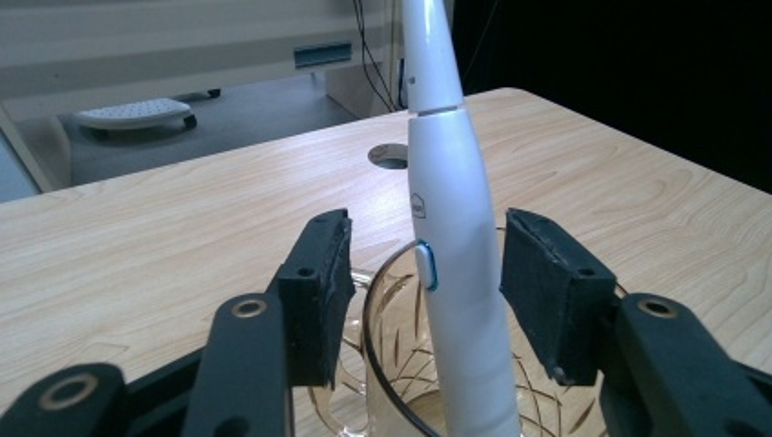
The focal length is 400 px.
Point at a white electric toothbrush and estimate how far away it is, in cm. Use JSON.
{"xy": [454, 223], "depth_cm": 9.1}
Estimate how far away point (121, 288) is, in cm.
23.7
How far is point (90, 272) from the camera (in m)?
0.25
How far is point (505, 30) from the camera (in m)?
1.28
